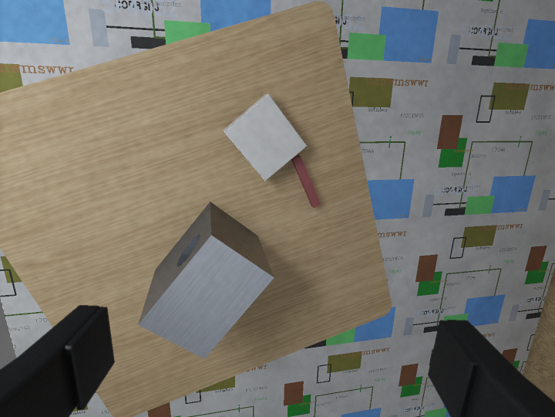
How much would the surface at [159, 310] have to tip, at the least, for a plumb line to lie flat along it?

90°

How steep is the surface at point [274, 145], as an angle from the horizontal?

0°

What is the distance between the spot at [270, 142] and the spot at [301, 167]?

2.2in

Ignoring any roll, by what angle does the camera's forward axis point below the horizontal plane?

69°

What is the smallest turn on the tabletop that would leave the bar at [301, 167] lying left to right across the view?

66°

